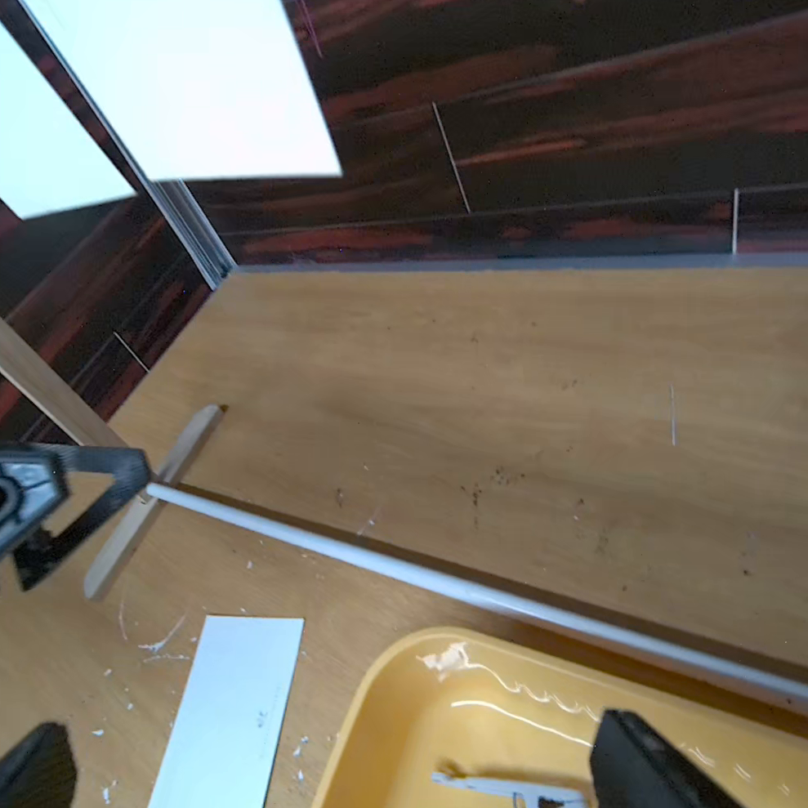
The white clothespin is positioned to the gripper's right.
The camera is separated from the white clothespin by 27 cm.
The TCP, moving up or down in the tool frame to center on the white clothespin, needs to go 19 cm down.
